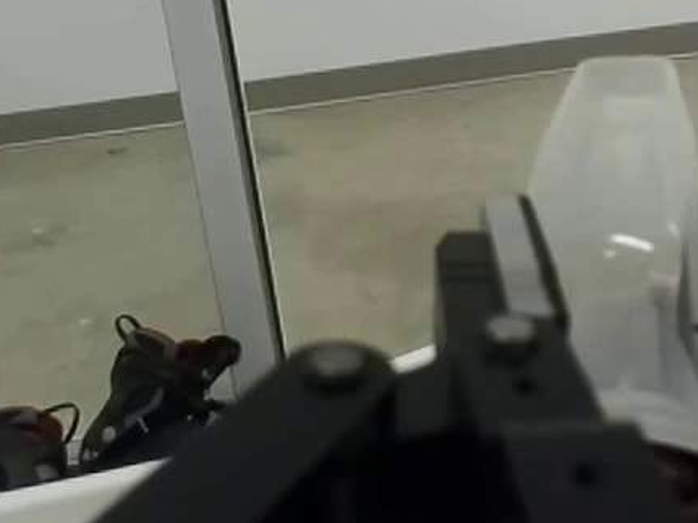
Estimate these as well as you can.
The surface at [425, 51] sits 323.6 cm from the camera.
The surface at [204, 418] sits 164.5 cm from the camera.
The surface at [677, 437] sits 15.3 cm from the camera.
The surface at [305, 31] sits 320.1 cm from the camera.
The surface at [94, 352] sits 202.6 cm from the camera.
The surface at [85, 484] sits 53.2 cm from the camera.
